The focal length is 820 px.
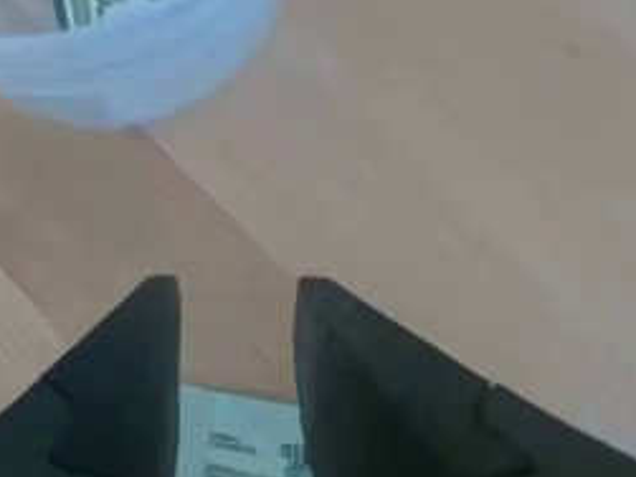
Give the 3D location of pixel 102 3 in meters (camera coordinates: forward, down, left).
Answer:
(0.193, -0.058, 0.053)

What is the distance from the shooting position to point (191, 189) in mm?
197

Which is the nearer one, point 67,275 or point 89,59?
point 89,59

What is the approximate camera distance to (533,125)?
0.205 m

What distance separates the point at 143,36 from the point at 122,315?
0.146ft

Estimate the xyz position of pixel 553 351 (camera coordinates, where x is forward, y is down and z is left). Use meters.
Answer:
(0.199, 0.025, -0.051)

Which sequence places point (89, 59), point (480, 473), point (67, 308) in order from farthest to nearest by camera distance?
1. point (67, 308)
2. point (89, 59)
3. point (480, 473)

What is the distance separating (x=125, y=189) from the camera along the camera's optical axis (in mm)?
196

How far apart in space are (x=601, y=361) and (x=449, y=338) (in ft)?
0.108

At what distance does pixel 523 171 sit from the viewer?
8.02 inches

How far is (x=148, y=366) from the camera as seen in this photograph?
0.078 m

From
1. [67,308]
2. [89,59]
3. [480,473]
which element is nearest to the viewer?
[480,473]

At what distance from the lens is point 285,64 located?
20.2 centimetres

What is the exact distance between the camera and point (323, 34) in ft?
0.670

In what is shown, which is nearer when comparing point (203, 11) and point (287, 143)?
point (203, 11)

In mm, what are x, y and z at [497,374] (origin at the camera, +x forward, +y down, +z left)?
(197, 30, -39)

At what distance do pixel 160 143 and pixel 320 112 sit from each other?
0.039 metres

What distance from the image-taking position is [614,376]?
0.655 ft

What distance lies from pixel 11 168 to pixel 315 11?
0.279 ft

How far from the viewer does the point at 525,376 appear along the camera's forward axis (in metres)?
0.198

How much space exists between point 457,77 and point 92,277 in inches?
3.93

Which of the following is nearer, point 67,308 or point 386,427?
point 386,427
